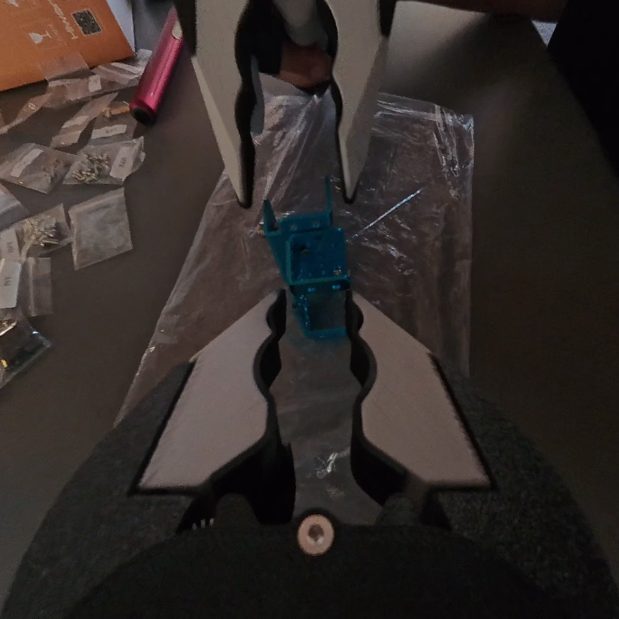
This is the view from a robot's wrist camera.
Is it the point at [389, 314] or the point at [406, 455] that's closer to the camera?
Options: the point at [389, 314] | the point at [406, 455]
the point at [406, 455]
What distance separates the point at [608, 435] from the point at [389, 314]?
Options: 3 inches | 2 inches | 5 inches
5 inches
Find the distance between the point at [608, 435] and the camera.
Options: 3 inches | 6 inches
6 inches
Estimate how far from the lens the point at [219, 423] is.
Options: 1 inch | 2 inches | 3 inches
3 inches
The point at [586, 160] is how far from the camera?
Options: 8 inches | 13 inches
8 inches
